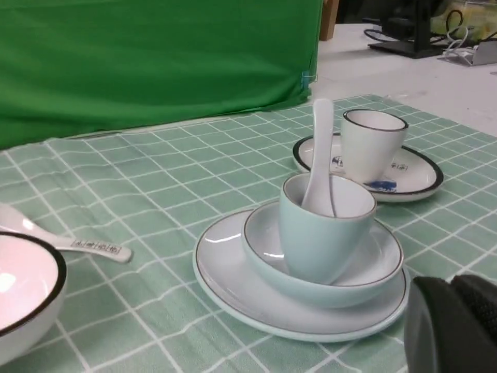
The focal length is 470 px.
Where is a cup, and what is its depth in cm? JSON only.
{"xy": [321, 239], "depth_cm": 34.3}
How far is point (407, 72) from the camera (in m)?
1.229
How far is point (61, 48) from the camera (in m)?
0.561
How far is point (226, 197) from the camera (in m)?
0.520
